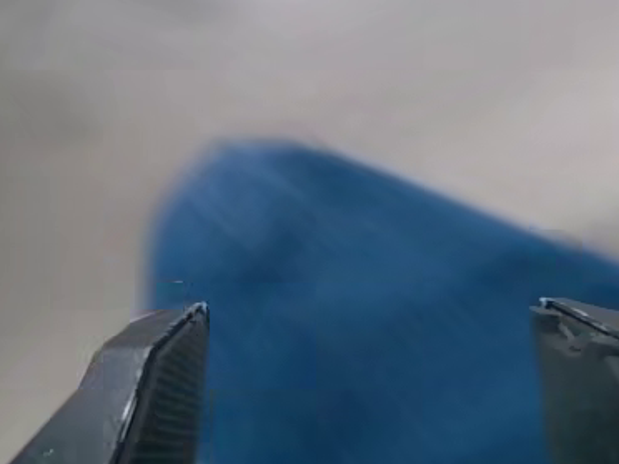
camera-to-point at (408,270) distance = 14.7 cm
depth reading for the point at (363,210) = 16.1 cm
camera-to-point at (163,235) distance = 17.3 cm
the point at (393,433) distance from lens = 12.3 cm
